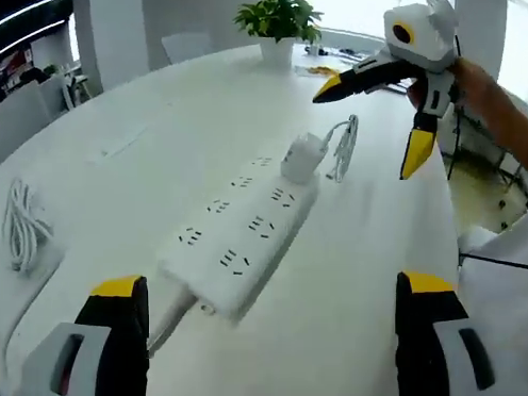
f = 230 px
Would the robot find the white power strip at (219, 258) narrow enough for its fingers, which open to 6 in? Yes or no?
Answer: yes
To drag the potted plant at (281, 18) across to the white power strip at (219, 258), does it go up or down in the image?
Answer: down
is the potted plant at (281, 18) farther from the camera than the white power strip at (219, 258) or closer? one word please
Answer: farther
